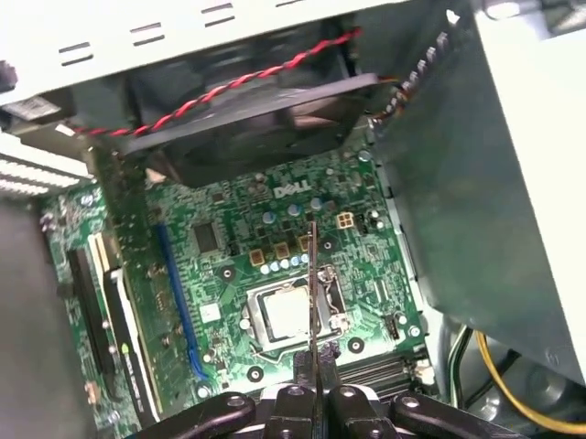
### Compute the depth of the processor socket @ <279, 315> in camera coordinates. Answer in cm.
~26 centimeters

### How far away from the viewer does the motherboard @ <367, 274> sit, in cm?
~26 centimeters

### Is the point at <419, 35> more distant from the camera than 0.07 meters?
yes

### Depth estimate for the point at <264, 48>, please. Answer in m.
~0.12 meters

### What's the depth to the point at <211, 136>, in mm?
~152 millimeters

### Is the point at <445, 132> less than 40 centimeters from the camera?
yes

